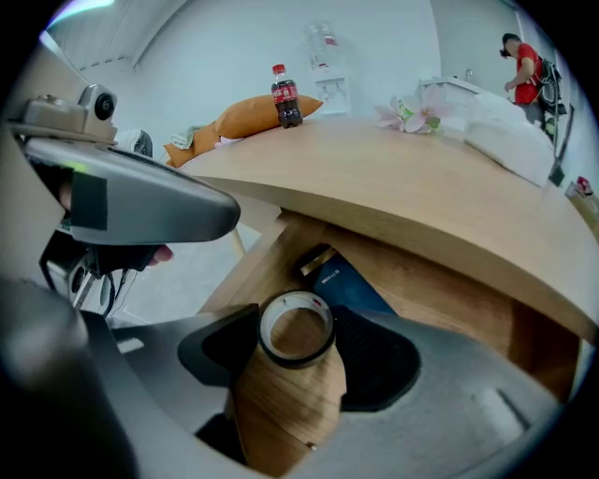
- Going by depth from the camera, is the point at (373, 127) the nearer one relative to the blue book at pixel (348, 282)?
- no
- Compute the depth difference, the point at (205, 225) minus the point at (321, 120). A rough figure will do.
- around -27 centimetres
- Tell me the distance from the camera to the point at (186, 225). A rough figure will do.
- around 5 centimetres
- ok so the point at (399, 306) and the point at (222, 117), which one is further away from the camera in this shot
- the point at (222, 117)
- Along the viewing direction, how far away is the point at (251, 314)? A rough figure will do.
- around 8 centimetres
